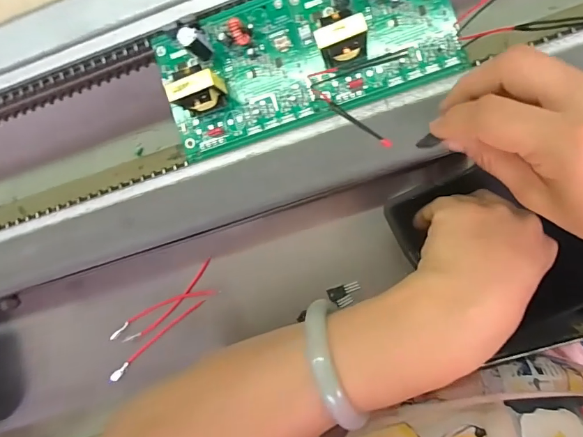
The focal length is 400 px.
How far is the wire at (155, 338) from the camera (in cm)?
36.6
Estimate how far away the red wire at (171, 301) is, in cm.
36.3
